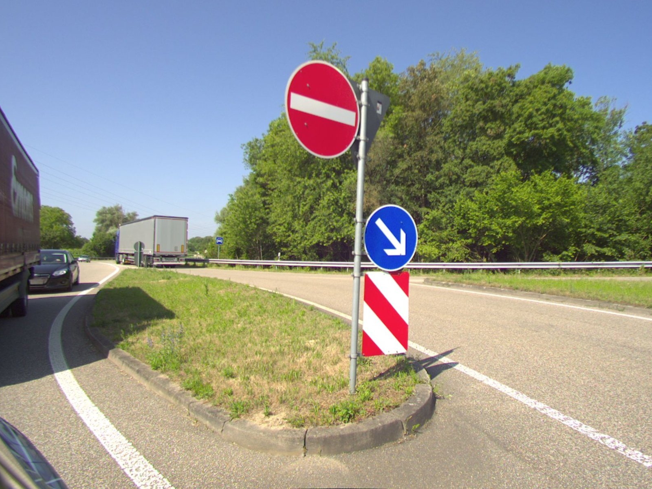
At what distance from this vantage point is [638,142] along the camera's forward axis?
3634cm

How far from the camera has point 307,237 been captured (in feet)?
106

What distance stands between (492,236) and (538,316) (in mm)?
22379

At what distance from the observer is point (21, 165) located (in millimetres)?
8771

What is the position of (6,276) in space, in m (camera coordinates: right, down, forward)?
(-5.25, 0.50, 6.93)

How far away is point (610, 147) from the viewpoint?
42.2m

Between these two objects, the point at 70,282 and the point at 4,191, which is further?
the point at 70,282

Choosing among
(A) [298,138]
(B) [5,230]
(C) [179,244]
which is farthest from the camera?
(C) [179,244]

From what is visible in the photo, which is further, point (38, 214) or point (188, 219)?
point (188, 219)

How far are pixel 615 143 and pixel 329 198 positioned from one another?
28.9 metres

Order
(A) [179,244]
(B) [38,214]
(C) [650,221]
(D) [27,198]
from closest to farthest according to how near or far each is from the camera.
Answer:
(D) [27,198], (B) [38,214], (C) [650,221], (A) [179,244]

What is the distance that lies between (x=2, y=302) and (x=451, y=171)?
2981cm

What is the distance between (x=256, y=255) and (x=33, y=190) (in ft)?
103

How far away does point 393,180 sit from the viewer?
1464 inches

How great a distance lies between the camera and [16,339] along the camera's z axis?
7032 millimetres

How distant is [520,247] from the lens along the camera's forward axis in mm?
28044

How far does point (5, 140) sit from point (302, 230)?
25.8 m

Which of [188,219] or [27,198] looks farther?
[188,219]

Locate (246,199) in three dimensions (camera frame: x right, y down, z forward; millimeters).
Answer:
(-7633, -4193, 39435)

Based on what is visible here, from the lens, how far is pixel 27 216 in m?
9.19

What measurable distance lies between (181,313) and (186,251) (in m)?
24.8

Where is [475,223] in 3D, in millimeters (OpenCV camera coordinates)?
(10635, -1455, 28482)

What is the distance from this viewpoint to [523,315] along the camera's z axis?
8136mm
